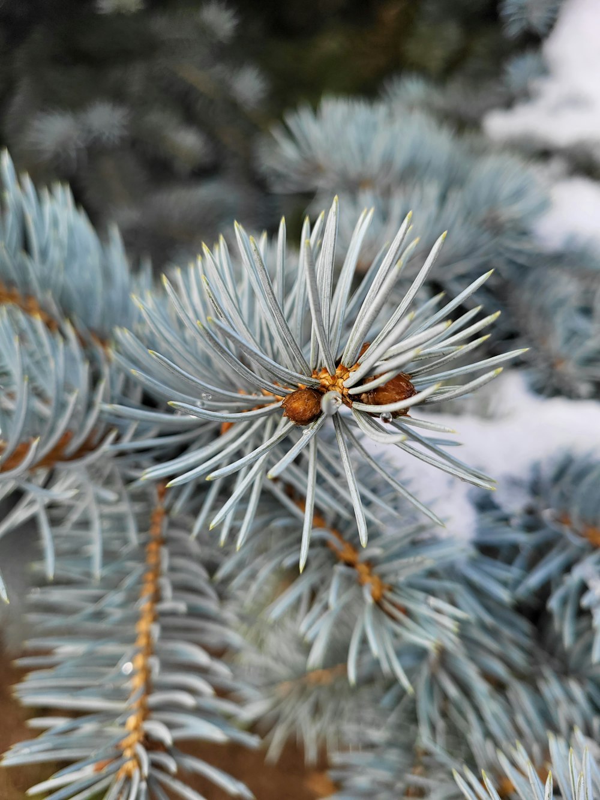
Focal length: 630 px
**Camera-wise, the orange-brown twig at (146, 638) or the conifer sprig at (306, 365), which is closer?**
the conifer sprig

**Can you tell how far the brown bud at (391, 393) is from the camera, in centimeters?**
7.1 cm

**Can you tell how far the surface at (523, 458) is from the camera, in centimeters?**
12.7 cm

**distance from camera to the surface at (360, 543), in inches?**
4.1 in

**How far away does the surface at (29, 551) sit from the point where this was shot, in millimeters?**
130 mm

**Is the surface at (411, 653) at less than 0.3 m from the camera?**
yes

